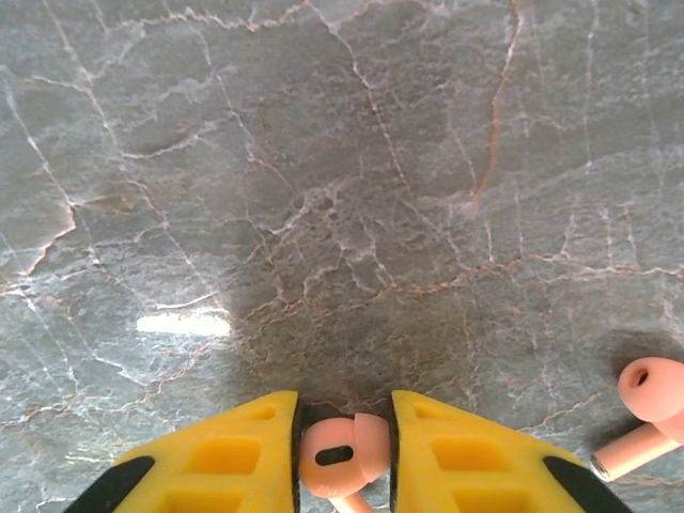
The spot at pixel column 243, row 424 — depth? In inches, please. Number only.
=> 2.9
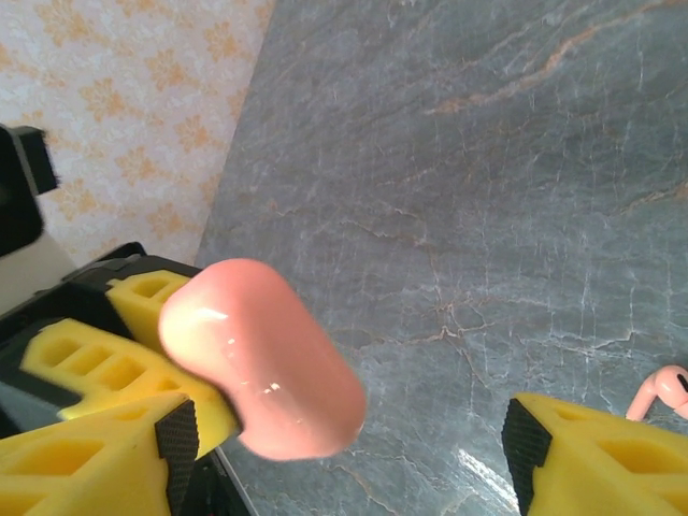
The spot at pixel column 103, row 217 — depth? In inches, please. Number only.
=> 23.8
